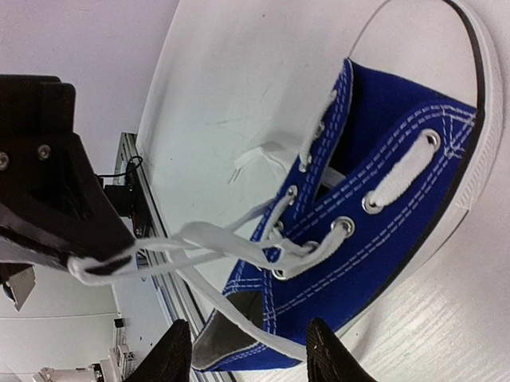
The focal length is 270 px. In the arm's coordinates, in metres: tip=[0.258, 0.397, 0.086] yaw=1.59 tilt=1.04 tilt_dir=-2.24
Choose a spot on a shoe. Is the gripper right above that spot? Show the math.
Shoe: at (398, 199)
Spot straight below the gripper: (316, 308)
Error right in the picture ≈ 0.036 m
Error up in the picture ≈ 0.047 m
Picture right, in the arm's axes = (cos(yaw), sin(yaw)) = (cos(1.59), sin(1.59)) = (-0.019, 1.000)
Picture up, in the arm's axes = (-sin(yaw), cos(yaw)) = (-1.000, -0.019)
Move = error right × picture right + error up × picture up = 0.036 × (-0.019, 1.000) + 0.047 × (-1.000, -0.019) = (-0.048, 0.035) m
Target = tip + move = (0.258, 0.397) + (-0.048, 0.035) = (0.210, 0.432) m
Length of the move = √((-0.048)² + 0.035²) = 0.059 m
Lined up (within 0.02 m)? 0.059 ≥ 0.02, so no
